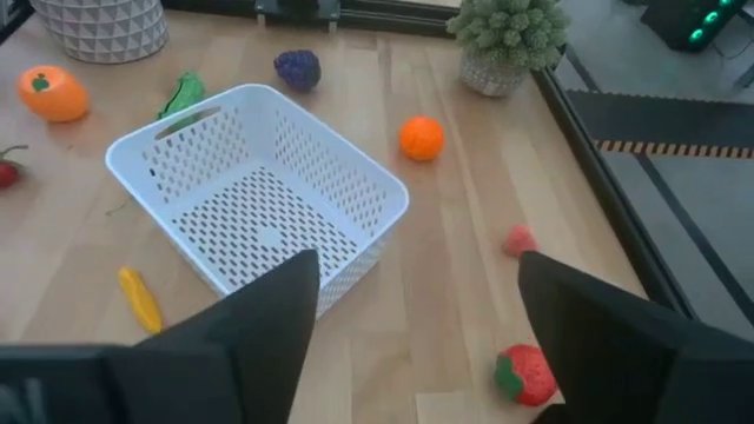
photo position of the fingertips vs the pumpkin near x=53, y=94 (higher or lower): lower
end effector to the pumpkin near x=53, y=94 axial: 29.5 centimetres
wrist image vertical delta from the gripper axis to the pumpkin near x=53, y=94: 3.0 centimetres up
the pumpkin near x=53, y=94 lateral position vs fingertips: 33.2 centimetres left
